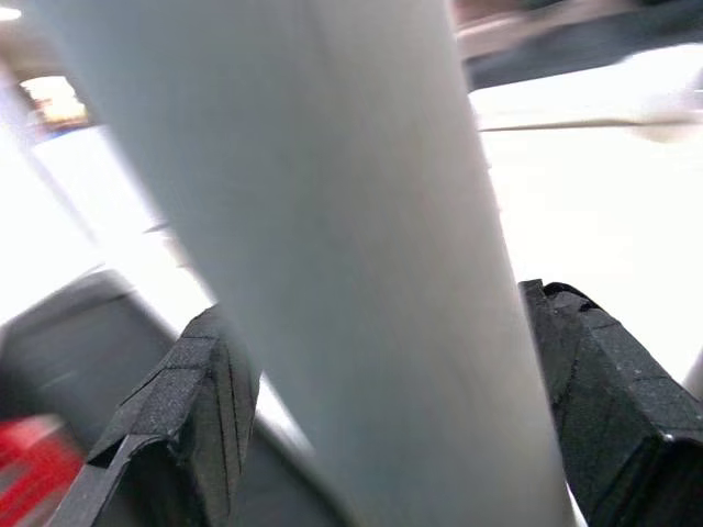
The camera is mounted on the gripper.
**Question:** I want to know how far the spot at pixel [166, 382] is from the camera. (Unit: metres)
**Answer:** 0.066 m, roughly.

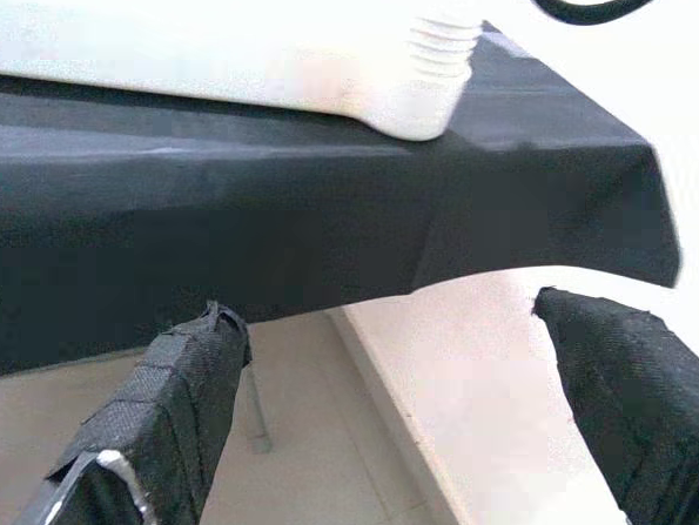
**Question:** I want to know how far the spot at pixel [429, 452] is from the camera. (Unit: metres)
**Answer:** 0.744 m, roughly.

